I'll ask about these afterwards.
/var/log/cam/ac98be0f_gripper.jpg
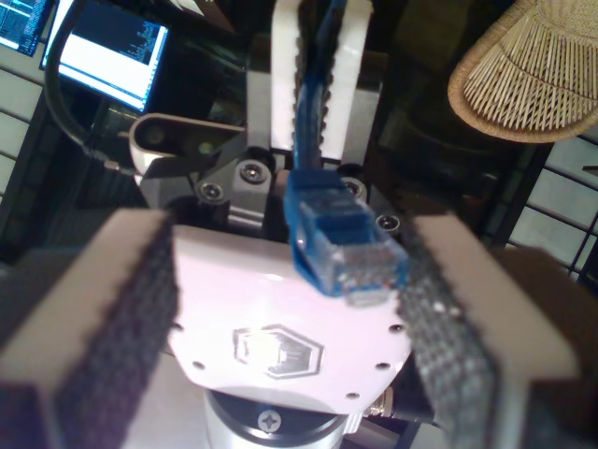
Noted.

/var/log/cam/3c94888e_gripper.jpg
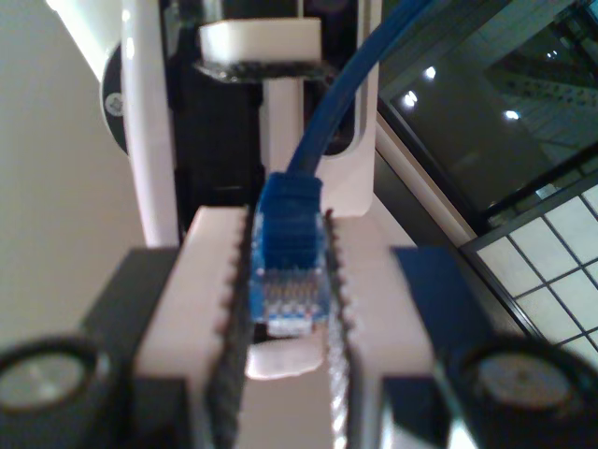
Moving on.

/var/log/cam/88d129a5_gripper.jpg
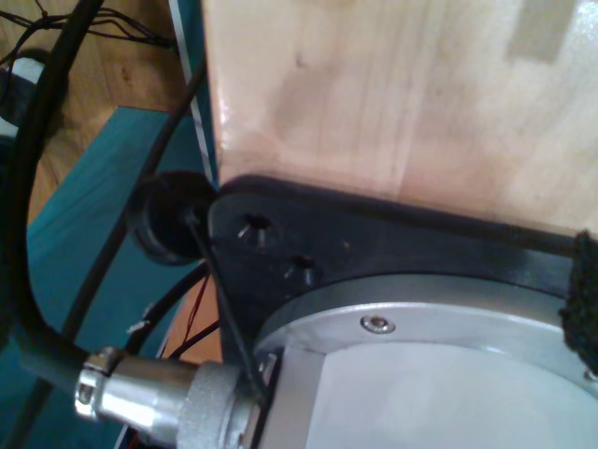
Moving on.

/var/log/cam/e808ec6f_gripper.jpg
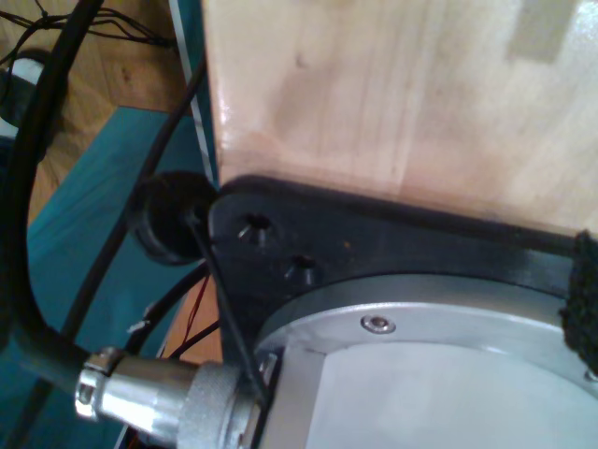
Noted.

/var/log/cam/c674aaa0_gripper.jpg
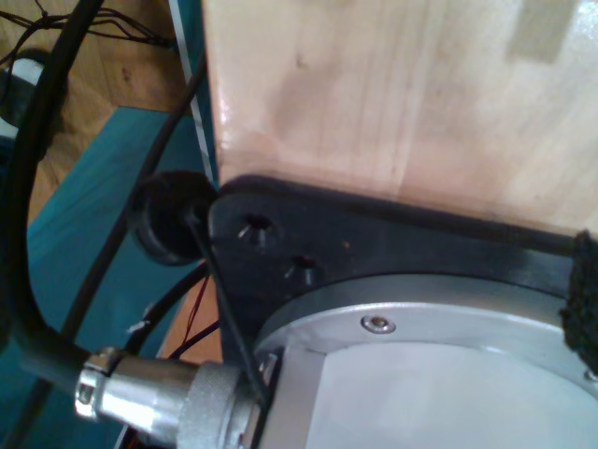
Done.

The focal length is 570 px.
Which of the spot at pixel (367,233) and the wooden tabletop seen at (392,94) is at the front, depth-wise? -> wooden tabletop seen at (392,94)
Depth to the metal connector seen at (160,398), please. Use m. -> 0.149
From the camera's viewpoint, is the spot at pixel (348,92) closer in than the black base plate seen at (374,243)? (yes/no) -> yes
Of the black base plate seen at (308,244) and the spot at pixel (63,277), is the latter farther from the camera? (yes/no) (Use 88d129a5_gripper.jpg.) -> yes
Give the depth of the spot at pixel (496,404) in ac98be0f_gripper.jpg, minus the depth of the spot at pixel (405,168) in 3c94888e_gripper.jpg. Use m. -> -2.325
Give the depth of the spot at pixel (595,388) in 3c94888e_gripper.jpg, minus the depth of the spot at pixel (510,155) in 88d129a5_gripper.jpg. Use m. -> -0.051
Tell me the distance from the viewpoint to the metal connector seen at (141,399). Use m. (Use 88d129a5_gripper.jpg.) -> 0.150
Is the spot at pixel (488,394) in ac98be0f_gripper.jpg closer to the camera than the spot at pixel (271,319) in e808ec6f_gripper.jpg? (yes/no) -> yes
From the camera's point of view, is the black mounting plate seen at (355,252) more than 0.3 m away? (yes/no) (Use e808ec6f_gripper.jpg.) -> no
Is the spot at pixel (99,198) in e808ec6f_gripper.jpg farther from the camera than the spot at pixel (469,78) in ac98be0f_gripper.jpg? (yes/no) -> no
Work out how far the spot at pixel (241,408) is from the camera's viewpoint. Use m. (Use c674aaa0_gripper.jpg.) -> 0.150
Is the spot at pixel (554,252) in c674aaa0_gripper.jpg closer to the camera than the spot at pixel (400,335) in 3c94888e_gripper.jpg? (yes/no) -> no
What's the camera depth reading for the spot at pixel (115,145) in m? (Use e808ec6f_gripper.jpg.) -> 1.088
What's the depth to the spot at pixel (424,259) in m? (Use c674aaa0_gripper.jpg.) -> 0.130
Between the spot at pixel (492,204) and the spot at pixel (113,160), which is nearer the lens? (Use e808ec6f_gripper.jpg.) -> spot at pixel (492,204)
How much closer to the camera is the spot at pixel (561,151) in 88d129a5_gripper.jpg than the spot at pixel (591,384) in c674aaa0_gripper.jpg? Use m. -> 0.026
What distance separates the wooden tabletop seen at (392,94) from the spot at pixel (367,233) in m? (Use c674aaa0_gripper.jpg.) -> 0.034
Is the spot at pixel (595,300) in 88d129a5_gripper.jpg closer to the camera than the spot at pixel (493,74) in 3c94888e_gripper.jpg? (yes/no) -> yes
